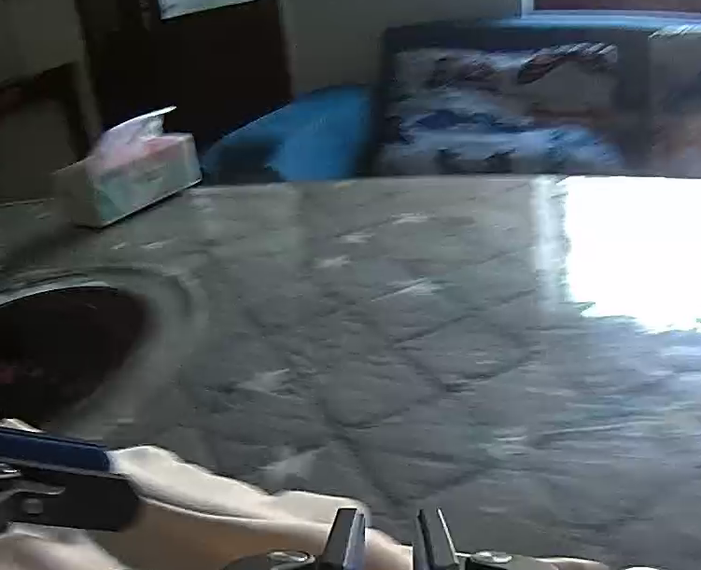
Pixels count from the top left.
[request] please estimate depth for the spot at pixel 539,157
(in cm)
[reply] 156.8 centimeters
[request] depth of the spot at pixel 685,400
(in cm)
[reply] 27.2 centimeters
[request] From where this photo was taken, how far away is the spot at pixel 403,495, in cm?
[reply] 24.8 centimeters
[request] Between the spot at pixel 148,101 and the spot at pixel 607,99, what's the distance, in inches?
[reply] 70.3 inches
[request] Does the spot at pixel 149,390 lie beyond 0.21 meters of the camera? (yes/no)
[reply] yes
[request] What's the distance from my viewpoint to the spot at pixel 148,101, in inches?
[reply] 104.5 inches
